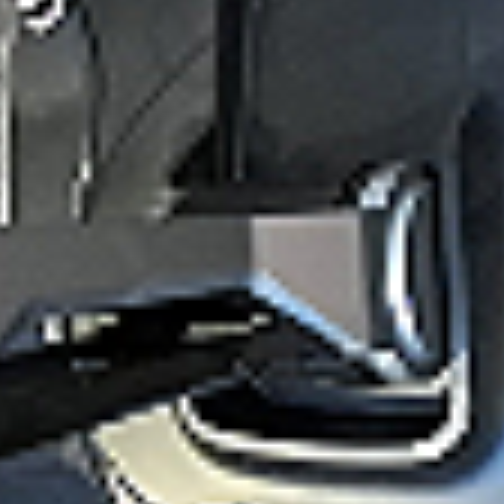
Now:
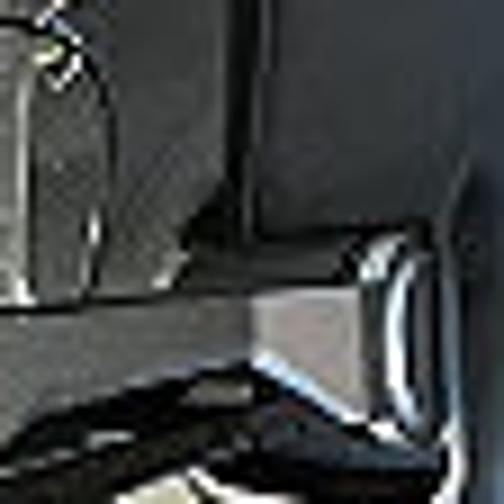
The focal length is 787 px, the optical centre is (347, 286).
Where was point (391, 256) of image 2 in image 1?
[391, 185]
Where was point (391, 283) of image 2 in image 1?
[392, 213]
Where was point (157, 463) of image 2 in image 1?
[149, 391]
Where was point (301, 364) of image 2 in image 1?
[301, 292]
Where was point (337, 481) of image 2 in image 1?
[336, 425]
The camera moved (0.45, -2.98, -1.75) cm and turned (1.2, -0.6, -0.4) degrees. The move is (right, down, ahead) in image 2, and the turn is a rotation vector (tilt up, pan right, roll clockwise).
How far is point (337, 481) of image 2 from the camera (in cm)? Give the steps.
In image 1: (336, 425)
Lens distortion: small
Without the rotation = (336, 425) rotated by (-1.2, 0.6, 0.4) degrees = (343, 442)
Parallax in y = 442 - 481 = -39 px
Pixels from centre = 442 - 286 = 156 px
Depth = (focal length * move down - pixels from centre * move ahead) / parallax = (787 * (-2.98) - 156 * (-1.75)) / (-39) = (-2345.26 - (-273)) / (-39) = -2072.26 / (-39) = 53.1 cm
